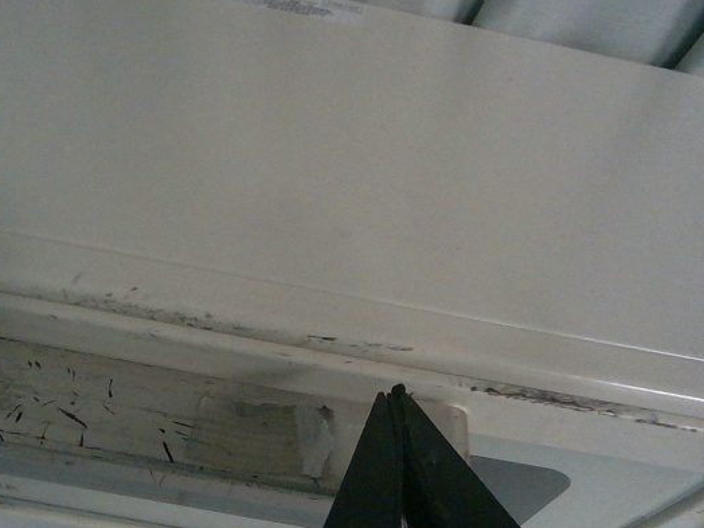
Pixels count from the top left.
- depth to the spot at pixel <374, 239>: 0.13 m
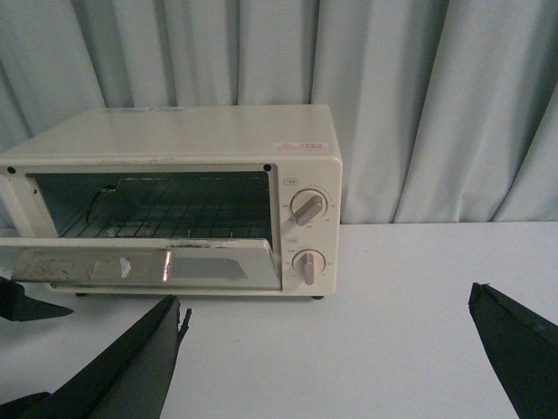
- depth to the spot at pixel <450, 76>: 0.44 m
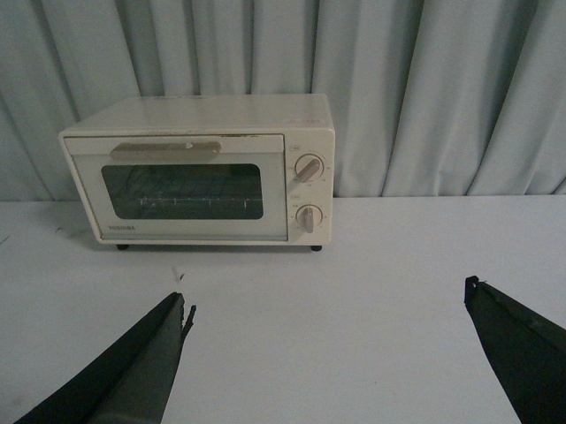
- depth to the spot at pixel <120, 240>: 0.51 m
